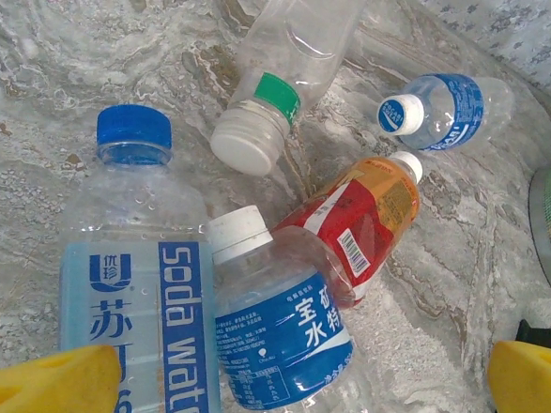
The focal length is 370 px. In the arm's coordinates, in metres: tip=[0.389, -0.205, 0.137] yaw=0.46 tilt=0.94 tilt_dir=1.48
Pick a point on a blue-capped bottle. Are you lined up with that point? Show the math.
Blue-capped bottle: pixel (136, 265)
Spot straight below the gripper: (209, 358)
Offset right in the picture ≈ -0.031 m
Offset up in the picture ≈ 0.032 m
Picture right, in the arm's axes = (cos(yaw), sin(yaw)) = (cos(0.46), sin(0.46)) = (0.896, 0.444)
Picture up, in the arm's axes = (-sin(yaw), cos(yaw)) = (-0.444, 0.896)
Move = offset right × picture right + offset up × picture up = -0.031 × (0.896, 0.444) + 0.032 × (-0.444, 0.896) = (-0.042, 0.015) m
New position = tip + move = (0.389, -0.205) + (-0.042, 0.015) = (0.347, -0.190) m
Distance to move = √((-0.042)² + 0.015²) = 0.045 m
Lined up (within 0.02 m)? 0.045 ≥ 0.02, so no
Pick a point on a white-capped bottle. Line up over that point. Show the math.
White-capped bottle: pixel (440, 112)
Spot straight below the gripper: (209, 358)
Offset right in the picture ≈ 0.175 m
Offset up in the picture ≈ 0.177 m
Picture right, in the arm's axes = (cos(yaw), sin(yaw)) = (cos(0.46), sin(0.46)) = (0.896, 0.444)
Picture up, in the arm's axes = (-sin(yaw), cos(yaw)) = (-0.444, 0.896)
Move = offset right × picture right + offset up × picture up = 0.175 × (0.896, 0.444) + 0.177 × (-0.444, 0.896) = (0.078, 0.236) m
New position = tip + move = (0.389, -0.205) + (0.078, 0.236) = (0.467, 0.031) m
Distance to move = √(0.078² + 0.236²) = 0.249 m
Lined up before moving (within 0.02 m)? 0.249 ≥ 0.02, so no
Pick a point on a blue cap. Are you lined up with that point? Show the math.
Blue cap: pixel (121, 122)
Spot straight below the gripper: (209, 358)
Offset right in the picture ≈ -0.042 m
Offset up in the picture ≈ 0.096 m
Picture right, in the arm's axes = (cos(yaw), sin(yaw)) = (cos(0.46), sin(0.46)) = (0.896, 0.444)
Picture up, in the arm's axes = (-sin(yaw), cos(yaw)) = (-0.444, 0.896)
Move = offset right × picture right + offset up × picture up = -0.042 × (0.896, 0.444) + 0.096 × (-0.444, 0.896) = (-0.080, 0.067) m
New position = tip + move = (0.389, -0.205) + (-0.080, 0.067) = (0.309, -0.138) m
Distance to move = √((-0.080)² + 0.067²) = 0.104 m
Lined up (within 0.02 m)? 0.104 ≥ 0.02, so no
